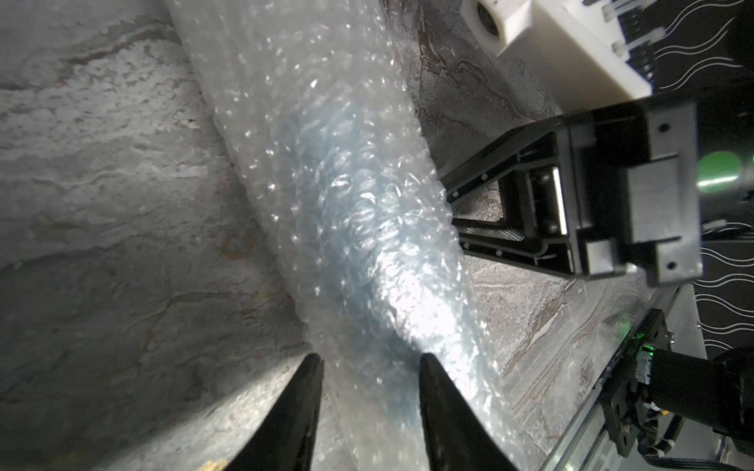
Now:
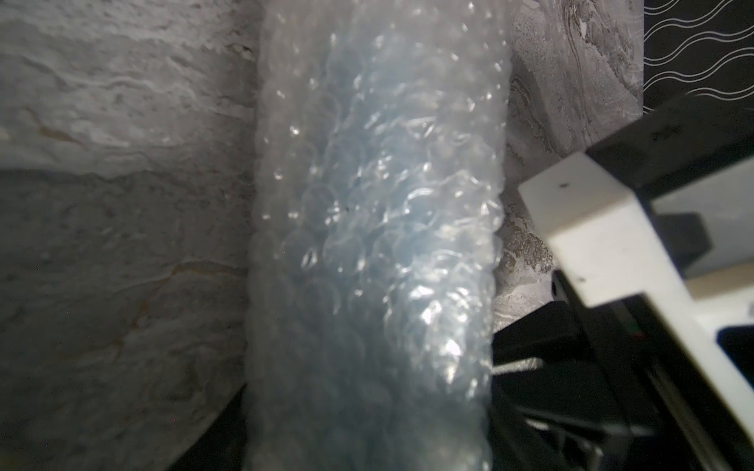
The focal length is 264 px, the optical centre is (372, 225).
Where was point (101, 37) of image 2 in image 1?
[81, 148]
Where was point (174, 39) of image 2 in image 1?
[133, 132]
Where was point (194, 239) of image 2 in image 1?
[178, 277]
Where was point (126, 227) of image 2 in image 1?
[126, 280]
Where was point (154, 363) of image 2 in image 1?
[166, 375]
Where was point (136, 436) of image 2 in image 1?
[163, 430]
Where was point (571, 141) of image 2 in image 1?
[542, 100]
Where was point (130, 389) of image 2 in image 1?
[152, 396]
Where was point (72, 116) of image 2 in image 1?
[72, 210]
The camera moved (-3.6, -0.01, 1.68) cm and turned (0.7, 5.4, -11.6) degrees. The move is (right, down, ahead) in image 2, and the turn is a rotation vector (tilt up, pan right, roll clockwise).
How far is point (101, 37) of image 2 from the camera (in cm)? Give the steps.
Match in image 1: (81, 148)
Lens distortion: small, but non-square pixels can throw off triangulation
Depth ≈ 7.1 cm
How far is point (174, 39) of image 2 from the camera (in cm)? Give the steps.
Match in image 1: (133, 132)
Lens distortion: small, but non-square pixels can throw off triangulation
Depth ≈ 8.0 cm
